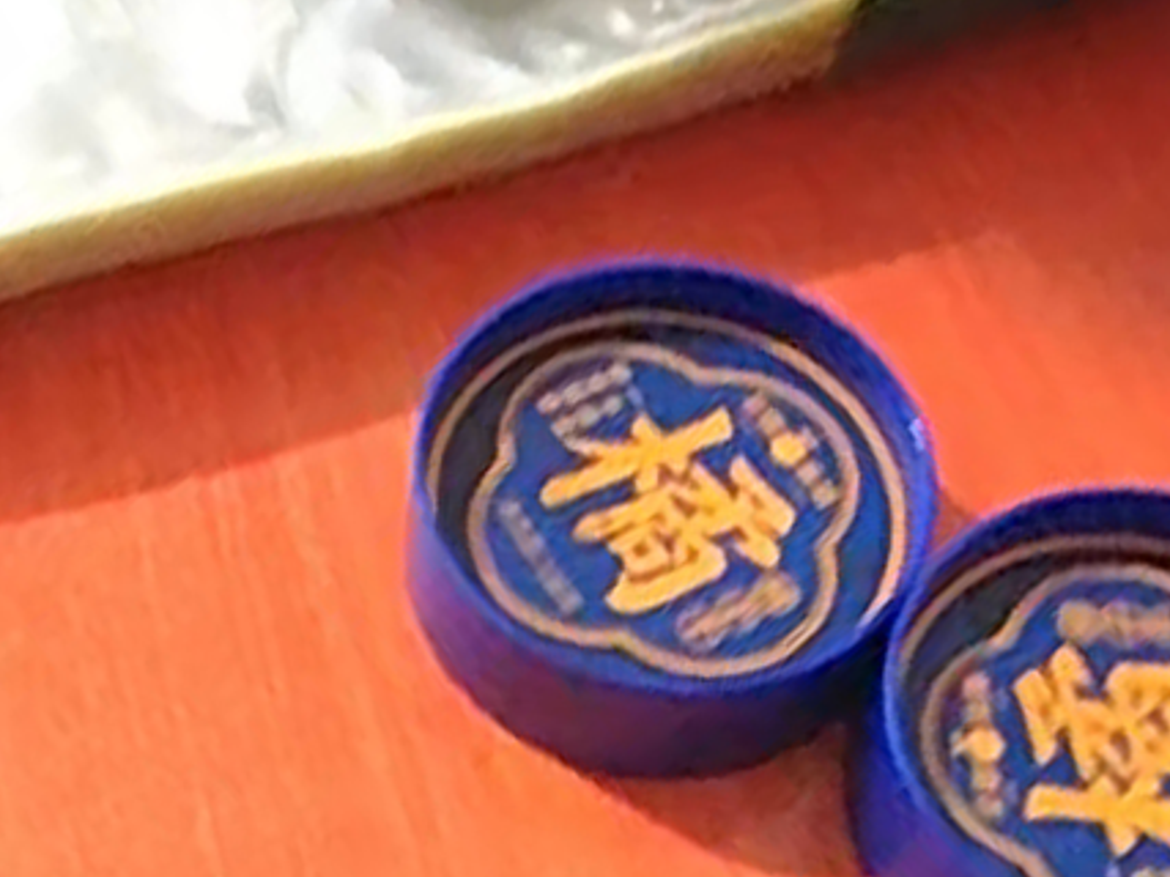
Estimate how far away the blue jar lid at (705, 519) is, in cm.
38.4
